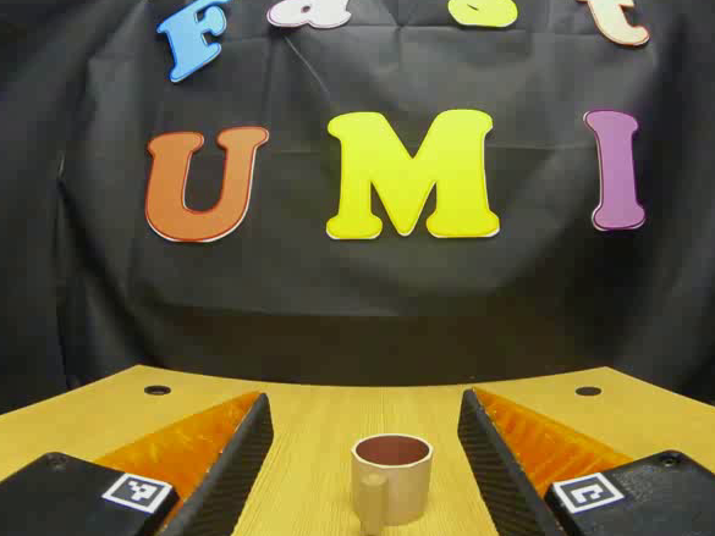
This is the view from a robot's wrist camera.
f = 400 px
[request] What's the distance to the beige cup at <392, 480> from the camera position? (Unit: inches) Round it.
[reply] 11
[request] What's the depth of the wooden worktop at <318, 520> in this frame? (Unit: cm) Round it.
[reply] 30
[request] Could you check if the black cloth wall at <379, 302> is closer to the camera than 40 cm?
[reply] no
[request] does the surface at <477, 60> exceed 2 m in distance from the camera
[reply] no
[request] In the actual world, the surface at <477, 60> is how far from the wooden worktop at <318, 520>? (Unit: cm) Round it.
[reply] 95
